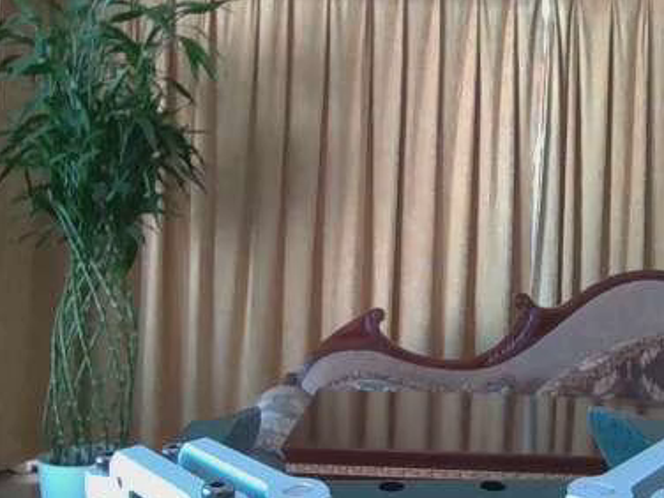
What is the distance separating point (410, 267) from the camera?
315.7cm

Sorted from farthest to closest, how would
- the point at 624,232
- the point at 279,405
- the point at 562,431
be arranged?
the point at 624,232, the point at 279,405, the point at 562,431

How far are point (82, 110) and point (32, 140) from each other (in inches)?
7.61

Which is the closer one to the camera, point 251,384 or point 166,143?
point 166,143

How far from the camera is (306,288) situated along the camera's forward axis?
3223mm

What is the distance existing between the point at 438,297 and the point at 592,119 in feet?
3.575

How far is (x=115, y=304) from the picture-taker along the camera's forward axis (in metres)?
2.534

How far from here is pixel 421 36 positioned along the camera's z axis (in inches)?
125.48

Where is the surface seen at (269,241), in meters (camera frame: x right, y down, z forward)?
(-0.283, -0.036, 3.237)

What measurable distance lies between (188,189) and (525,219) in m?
1.550

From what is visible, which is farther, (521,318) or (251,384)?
(251,384)

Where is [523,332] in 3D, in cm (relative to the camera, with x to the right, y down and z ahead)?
(73.3, 32.1, 260.3)

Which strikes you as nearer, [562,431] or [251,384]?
[562,431]

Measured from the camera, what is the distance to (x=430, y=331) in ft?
10.326

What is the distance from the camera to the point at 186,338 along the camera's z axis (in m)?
3.226

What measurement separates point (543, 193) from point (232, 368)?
1.639m

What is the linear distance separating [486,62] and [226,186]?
1.320m

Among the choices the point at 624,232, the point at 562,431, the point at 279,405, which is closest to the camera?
the point at 562,431

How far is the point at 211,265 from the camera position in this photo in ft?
10.641

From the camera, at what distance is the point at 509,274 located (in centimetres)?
310.8

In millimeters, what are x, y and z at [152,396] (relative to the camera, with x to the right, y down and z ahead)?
(-810, 673, 3231)

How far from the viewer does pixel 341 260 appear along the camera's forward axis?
10.496 feet

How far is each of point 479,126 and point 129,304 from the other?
1703mm
